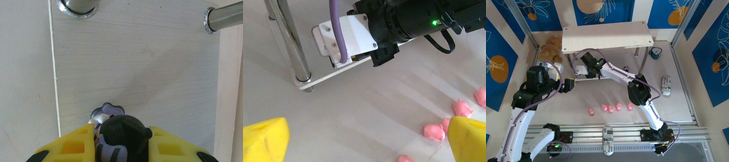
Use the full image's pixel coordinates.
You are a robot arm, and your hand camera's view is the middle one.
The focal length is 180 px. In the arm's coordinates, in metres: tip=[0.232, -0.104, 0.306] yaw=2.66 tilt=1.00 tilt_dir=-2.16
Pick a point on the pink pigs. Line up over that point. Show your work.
Pink pigs: at (434, 132)
Where the gripper would land: (344, 156)
Gap right in the image ~ 0.178 m
Gap up in the image ~ 0.041 m
Image right, in the arm's axes = (cos(yaw), sin(yaw)) = (cos(2.66), sin(2.66)) = (-0.886, 0.463)
Image up, in the arm's axes = (-sin(yaw), cos(yaw)) = (-0.463, -0.886)
Move = gap right * image right + gap up * image up = 0.178 * (-0.886, 0.463) + 0.041 * (-0.463, -0.886) = (-0.177, 0.046) m
Target = tip + move = (0.232, -0.104) + (-0.177, 0.046) = (0.055, -0.058) m
Length of the move = sqrt((-0.177)**2 + 0.046**2) = 0.183 m
Lined up to begin with (within 0.02 m)? 0.183 >= 0.02, so no
